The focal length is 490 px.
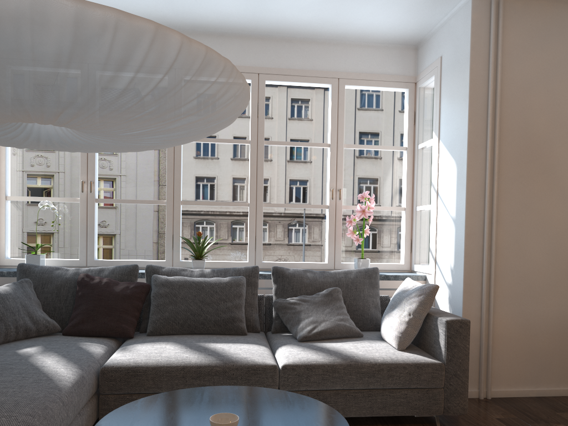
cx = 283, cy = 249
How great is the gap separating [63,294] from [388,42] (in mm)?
3297

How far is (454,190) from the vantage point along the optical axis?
11.7ft

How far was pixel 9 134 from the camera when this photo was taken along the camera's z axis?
1.80 metres

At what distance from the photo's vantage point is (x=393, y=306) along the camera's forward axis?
126 inches

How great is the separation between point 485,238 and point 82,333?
108 inches

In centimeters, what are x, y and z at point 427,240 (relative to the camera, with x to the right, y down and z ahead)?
(825, -54, 2811)

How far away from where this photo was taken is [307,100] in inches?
2242

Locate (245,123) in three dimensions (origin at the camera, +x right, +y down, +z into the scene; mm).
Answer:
(-4578, -14953, 58249)

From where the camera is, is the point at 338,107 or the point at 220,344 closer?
the point at 220,344

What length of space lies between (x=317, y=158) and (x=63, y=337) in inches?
2180

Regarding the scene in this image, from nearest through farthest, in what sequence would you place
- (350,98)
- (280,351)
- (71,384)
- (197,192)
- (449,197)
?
(71,384), (280,351), (449,197), (350,98), (197,192)

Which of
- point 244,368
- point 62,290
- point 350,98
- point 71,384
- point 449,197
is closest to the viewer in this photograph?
point 71,384

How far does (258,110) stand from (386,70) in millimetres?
1177

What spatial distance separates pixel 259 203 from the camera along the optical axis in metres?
4.17

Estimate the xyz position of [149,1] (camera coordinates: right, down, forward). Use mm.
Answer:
(-974, -1799, 3551)

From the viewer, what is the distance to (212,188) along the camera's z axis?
5901 cm

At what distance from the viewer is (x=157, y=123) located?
160 cm

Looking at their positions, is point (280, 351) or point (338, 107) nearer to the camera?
point (280, 351)

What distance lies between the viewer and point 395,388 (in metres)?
2.80

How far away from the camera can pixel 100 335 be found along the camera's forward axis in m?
3.14

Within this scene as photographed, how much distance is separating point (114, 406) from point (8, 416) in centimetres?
83

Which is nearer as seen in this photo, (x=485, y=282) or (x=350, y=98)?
(x=485, y=282)

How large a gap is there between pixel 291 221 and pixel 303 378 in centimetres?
5513
